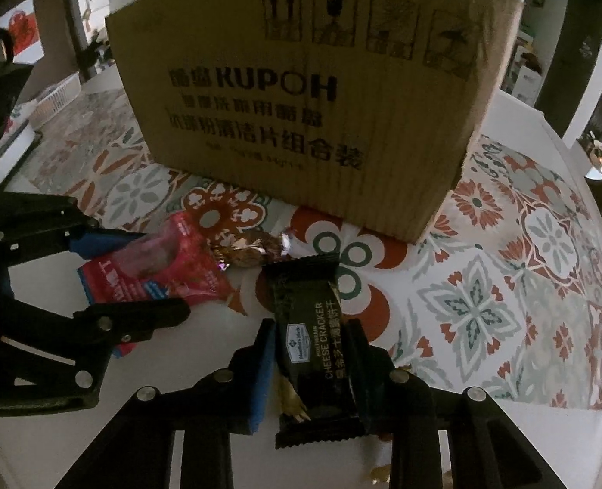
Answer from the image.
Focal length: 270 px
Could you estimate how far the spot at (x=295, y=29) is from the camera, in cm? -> About 7.8 centimeters.
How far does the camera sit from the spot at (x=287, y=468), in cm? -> About 9.1 centimeters.
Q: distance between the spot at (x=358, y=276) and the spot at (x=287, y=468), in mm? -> About 110 millimeters.
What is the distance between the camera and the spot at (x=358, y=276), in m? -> About 0.148 meters.
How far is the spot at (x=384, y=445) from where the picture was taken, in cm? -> About 9.0 centimeters.
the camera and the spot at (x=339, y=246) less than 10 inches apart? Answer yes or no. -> Yes.
